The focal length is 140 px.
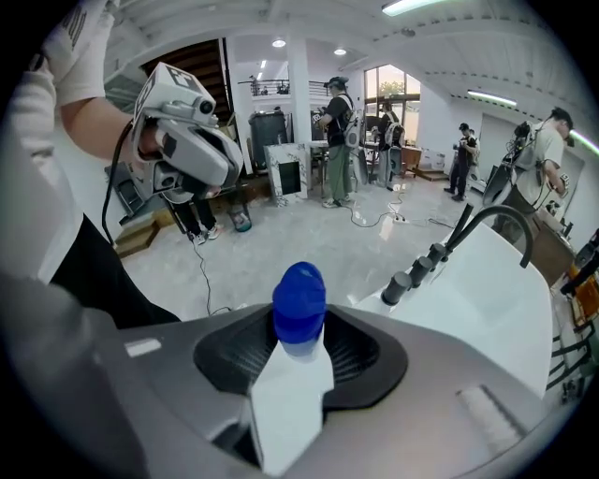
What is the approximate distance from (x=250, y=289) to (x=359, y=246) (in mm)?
1014

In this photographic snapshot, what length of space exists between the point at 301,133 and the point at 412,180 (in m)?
2.963

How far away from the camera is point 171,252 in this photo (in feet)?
4.403

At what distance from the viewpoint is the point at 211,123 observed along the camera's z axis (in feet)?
0.469

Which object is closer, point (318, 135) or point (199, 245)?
point (199, 245)

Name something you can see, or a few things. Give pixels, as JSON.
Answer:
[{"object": "blue cap", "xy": [298, 302]}, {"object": "black arched faucet", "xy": [497, 209]}]

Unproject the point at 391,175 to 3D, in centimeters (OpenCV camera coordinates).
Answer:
(177.6, -118.7, 238.2)

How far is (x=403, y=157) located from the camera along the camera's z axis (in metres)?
2.594

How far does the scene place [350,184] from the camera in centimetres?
177.3

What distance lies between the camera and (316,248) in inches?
50.57

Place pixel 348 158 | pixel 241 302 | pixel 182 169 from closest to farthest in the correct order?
1. pixel 182 169
2. pixel 241 302
3. pixel 348 158

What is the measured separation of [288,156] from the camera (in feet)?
5.286

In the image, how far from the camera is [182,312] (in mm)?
809

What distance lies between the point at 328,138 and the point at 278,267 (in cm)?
149.4

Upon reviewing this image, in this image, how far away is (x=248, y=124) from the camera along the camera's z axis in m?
1.980

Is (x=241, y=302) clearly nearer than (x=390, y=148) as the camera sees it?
Yes

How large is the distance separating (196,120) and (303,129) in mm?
2244

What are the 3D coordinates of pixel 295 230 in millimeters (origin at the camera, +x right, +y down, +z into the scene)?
(-68, -53, 1516)
